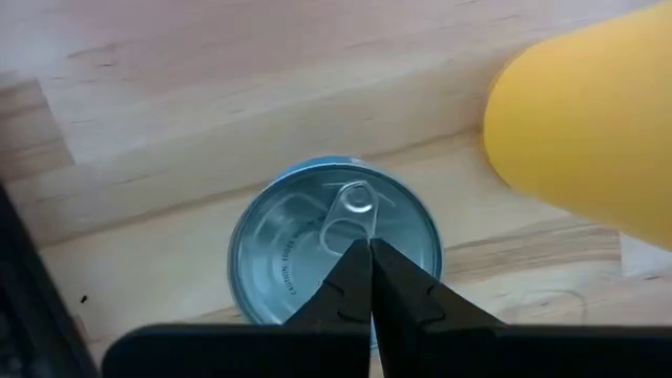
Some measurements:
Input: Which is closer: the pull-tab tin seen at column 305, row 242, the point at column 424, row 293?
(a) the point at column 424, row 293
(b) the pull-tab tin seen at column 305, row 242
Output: (a)
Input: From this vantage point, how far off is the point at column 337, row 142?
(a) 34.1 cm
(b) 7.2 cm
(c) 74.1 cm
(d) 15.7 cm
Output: (d)
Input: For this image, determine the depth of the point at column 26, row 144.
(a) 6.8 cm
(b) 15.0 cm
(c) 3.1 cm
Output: (b)
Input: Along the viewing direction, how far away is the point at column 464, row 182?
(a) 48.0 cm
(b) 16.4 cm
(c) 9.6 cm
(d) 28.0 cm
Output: (b)
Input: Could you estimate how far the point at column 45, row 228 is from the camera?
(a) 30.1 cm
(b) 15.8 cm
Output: (b)
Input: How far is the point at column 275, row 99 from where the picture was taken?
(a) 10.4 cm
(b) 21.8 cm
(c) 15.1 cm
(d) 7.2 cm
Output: (c)
